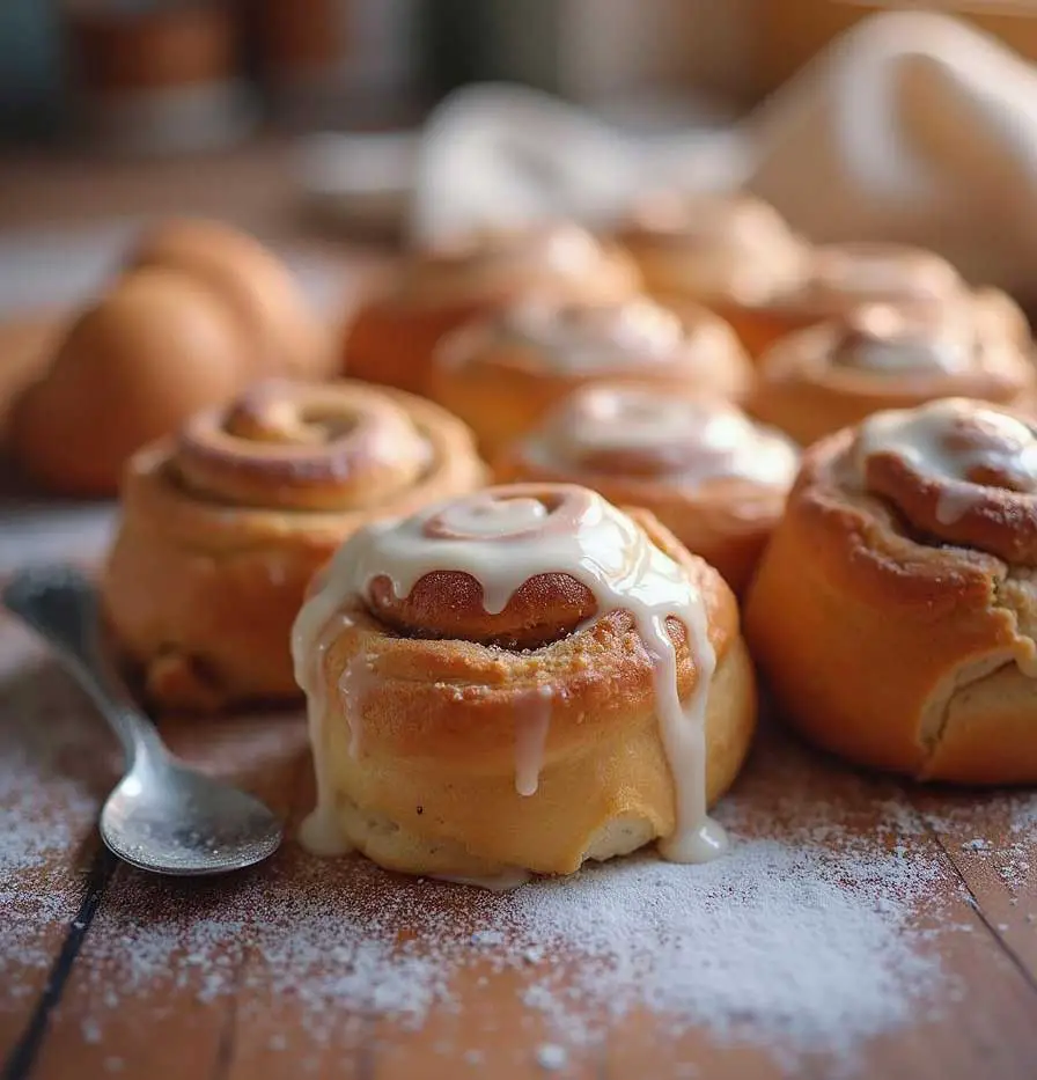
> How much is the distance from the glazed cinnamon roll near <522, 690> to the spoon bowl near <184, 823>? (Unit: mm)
about 71 mm
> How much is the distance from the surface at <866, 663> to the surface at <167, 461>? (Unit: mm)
about 157 mm
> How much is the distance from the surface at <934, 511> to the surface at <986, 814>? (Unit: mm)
about 56 mm
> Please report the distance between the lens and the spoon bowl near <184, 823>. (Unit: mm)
about 390 mm
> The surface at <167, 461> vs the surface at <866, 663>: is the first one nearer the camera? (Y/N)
N
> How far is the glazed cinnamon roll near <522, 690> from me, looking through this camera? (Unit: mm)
about 366 mm
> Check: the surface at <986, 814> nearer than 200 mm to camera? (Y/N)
N
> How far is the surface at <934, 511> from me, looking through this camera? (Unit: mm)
about 391 mm
